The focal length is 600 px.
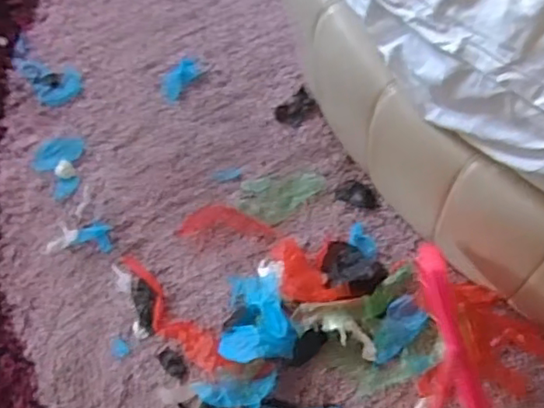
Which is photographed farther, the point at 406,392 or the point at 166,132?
the point at 166,132

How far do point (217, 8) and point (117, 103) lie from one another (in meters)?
0.325

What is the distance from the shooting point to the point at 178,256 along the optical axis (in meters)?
1.295

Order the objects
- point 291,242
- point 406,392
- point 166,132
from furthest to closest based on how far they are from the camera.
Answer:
point 166,132 → point 291,242 → point 406,392

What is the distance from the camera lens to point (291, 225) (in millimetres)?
1280

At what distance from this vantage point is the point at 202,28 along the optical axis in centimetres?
150.4

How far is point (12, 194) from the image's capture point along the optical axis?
1.388 metres

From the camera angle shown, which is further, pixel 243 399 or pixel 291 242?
pixel 291 242

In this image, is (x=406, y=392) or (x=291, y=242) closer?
(x=406, y=392)

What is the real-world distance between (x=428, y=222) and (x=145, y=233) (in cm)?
60.2

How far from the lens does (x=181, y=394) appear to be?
1.182 m

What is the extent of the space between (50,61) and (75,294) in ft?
1.880

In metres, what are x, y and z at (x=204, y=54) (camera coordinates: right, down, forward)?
(-0.151, -0.328, 1.475)

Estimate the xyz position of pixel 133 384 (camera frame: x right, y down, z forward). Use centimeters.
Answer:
(-28.5, 37.6, 120.9)

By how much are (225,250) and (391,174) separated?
1.261 feet

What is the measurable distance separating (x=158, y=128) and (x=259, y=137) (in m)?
0.230

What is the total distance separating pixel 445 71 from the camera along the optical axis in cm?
88.4

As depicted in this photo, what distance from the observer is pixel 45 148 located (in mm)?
1429

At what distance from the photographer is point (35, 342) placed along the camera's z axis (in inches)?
49.80

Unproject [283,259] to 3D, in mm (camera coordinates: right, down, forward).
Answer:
(25, 120, 1225)

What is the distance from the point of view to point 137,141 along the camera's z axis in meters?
1.414

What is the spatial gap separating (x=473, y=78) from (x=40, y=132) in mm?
1002

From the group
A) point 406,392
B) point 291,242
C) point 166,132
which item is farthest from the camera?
point 166,132
